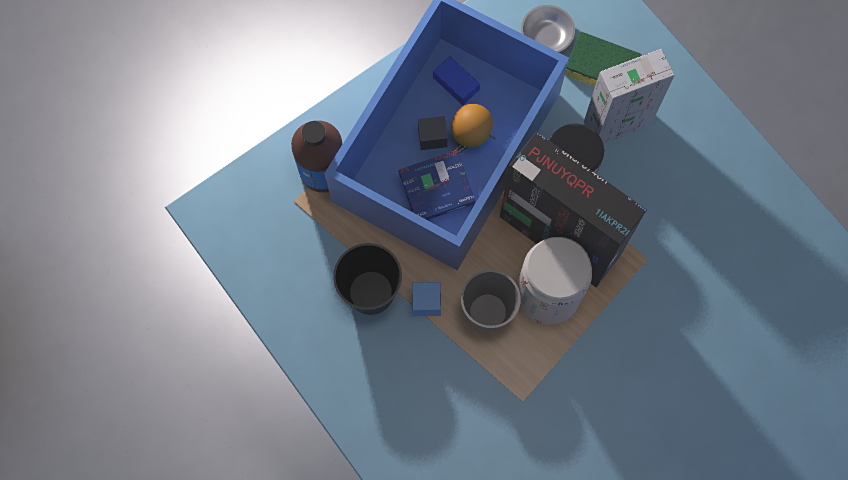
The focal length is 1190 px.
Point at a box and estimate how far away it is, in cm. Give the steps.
Pixel: (568, 204)
Edges: (508, 168), (623, 250)
Apparent size = sqrt((623 - 508)^2 + (250 - 168)^2) = 141 px
True size ≈ 17.0 cm
Distance = focal length * true size / apparent size = 1190 * 17.0 / 141 = 143.5 cm
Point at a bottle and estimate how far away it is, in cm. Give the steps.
Pixel: (315, 152)
Edges: (291, 147), (332, 160)
Apparent size = sqrt((332 - 291)^2 + (160 - 147)^2) = 43 px
True size ≈ 5.7 cm
Distance = focal length * true size / apparent size = 1190 * 5.7 / 43 = 157.7 cm
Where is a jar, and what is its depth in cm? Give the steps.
Pixel: (554, 280)
Edges: (521, 270), (585, 291)
Apparent size = sqrt((585 - 521)^2 + (291 - 270)^2) = 67 px
True size ≈ 8.4 cm
Distance = focal length * true size / apparent size = 1190 * 8.4 / 67 = 149.2 cm
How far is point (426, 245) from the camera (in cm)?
159.1
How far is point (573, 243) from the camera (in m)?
1.487
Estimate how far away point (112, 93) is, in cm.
263.3
